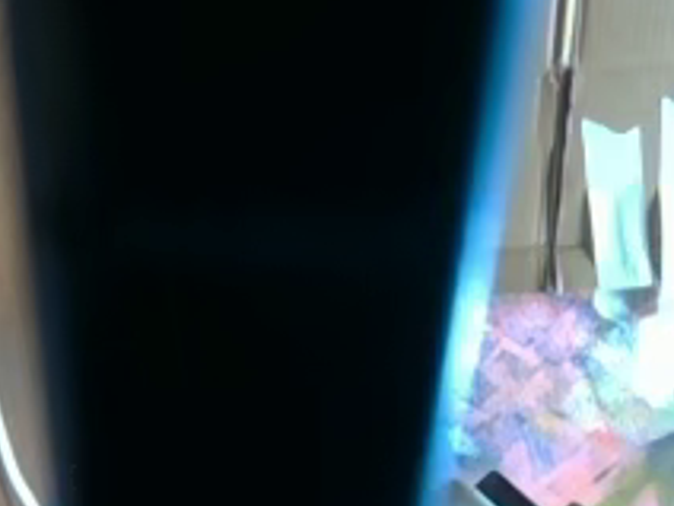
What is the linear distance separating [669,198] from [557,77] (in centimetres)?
17.0

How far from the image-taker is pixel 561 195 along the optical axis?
1000 millimetres

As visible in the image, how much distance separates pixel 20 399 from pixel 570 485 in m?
0.731

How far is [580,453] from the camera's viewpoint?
3.809 feet

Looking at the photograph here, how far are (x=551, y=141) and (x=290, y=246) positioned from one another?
0.951 meters

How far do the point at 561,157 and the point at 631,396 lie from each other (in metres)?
0.299

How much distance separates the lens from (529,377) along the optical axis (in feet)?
3.615

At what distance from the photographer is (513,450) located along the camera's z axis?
1.150 meters

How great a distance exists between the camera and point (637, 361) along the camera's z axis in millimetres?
1105

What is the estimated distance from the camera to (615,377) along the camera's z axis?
1.112 metres

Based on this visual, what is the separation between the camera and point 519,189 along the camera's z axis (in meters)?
0.992

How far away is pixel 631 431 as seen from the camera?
3.777 ft

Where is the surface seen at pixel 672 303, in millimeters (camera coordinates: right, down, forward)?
(331, 54, 1072)

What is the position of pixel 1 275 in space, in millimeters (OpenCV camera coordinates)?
(-213, 14, 641)

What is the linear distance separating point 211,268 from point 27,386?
665mm

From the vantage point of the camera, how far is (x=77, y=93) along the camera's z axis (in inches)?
1.64

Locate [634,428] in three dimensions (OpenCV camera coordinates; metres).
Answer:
(0.319, 0.192, 1.149)
